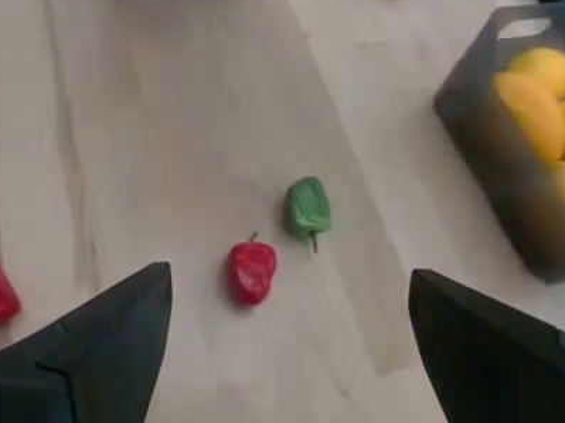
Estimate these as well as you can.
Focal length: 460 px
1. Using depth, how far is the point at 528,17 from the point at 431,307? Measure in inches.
13.6
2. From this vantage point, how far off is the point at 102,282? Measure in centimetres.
24.7
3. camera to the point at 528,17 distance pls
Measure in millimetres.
355
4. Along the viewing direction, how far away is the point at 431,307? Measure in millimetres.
97
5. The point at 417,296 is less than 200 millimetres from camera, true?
Yes
